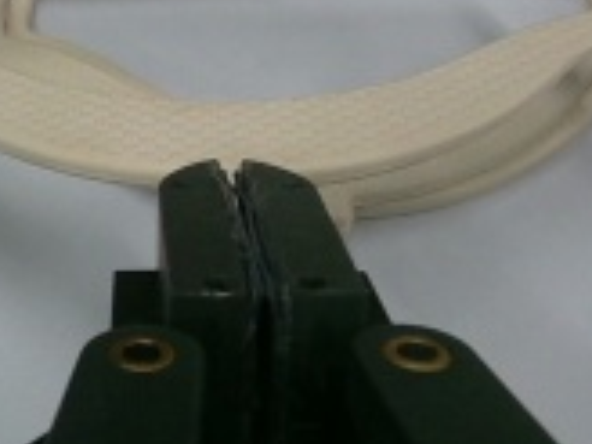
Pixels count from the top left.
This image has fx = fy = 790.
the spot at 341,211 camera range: 16.4cm
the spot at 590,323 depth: 16.5cm
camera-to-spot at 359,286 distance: 7.9cm
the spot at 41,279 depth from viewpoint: 15.7cm
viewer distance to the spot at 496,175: 17.5cm
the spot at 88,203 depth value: 16.5cm
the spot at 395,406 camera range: 6.7cm
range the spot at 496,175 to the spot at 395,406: 11.6cm
